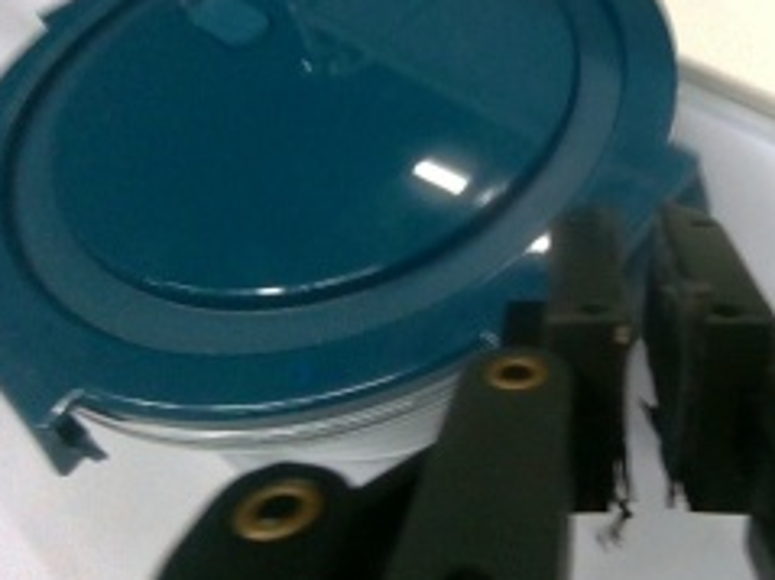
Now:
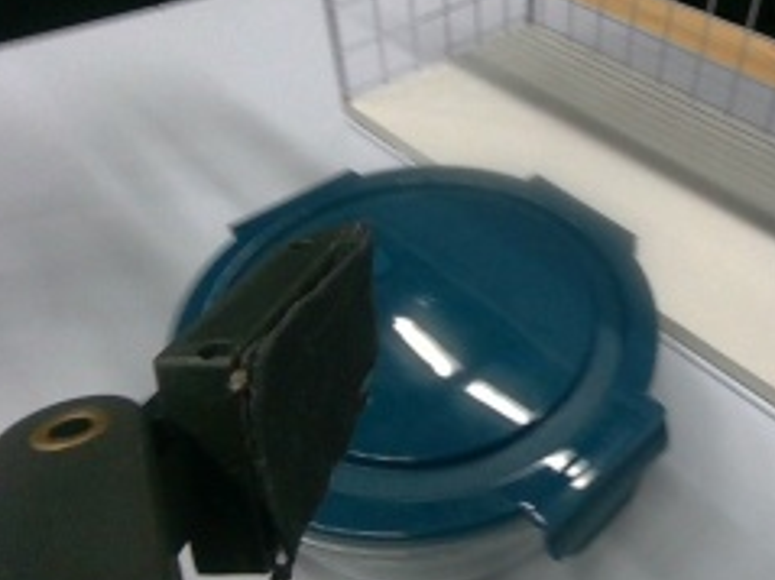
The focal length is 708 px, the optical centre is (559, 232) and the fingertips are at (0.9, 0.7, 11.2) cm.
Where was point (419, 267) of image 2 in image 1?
[310, 28]
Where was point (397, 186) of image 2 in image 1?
out of view
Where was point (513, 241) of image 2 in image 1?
out of view
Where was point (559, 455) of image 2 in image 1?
[543, 244]
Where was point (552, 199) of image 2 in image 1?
out of view
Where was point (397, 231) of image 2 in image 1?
out of view
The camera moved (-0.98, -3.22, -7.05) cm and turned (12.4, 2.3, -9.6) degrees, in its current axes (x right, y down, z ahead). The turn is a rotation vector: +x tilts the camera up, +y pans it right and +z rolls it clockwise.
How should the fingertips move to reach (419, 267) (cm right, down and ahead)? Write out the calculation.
Same point in image 1: (310, 28)
Lens distortion: small
Without the rotation = (310, 28) rotated by (-12.4, -2.3, 9.6) degrees = (313, 145)
Shift in y = 145 - 267 = -122 px
Pixels from centre = 145 - 232 = -87 px
Depth = (focal length · move down - pixels from centre · move ahead) / shift = (708 · (-3.22) - (-87) · (-7.05)) / (-122) = (-2279.76 - 613.35) / (-122) = -2893.11 / (-122) = 23.7 cm
Right of the camera = (x - centre x) · depth / focal length = (419 - 559) · 23.7 / 708 = -4.7 cm
Down from the camera = (y - centre y) · depth / focal length = (267 - 232) · 23.7 / 708 = 1.2 cm
From the fingertips = (right, down, depth) - fingertips = (-4.7, 1.2, 23.7) - (0.9, 0.7, 11.2) = (-5.6, 0.5, 12.5) cm
Would the fingertips close on that exact spot? no
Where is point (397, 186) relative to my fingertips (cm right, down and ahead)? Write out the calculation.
Same point in image 1: out of view, so can't triangulate
Depth by eye ≈ 25.9 cm
Right of the camera = (x - centre x) · depth / focal length = (397 - 559) · 25.9 / 708 = -5.9 cm
Down from the camera = (y - centre y) · depth / focal length = (186 - 232) · 25.9 / 708 = -1.7 cm
From the fingertips = (right, down, depth) - fingertips = (-5.9, -1.7, 25.9) - (0.9, 0.7, 11.2) = (-6.8, -2.4, 14.7) cm
Would the fingertips close on that exact spot? no
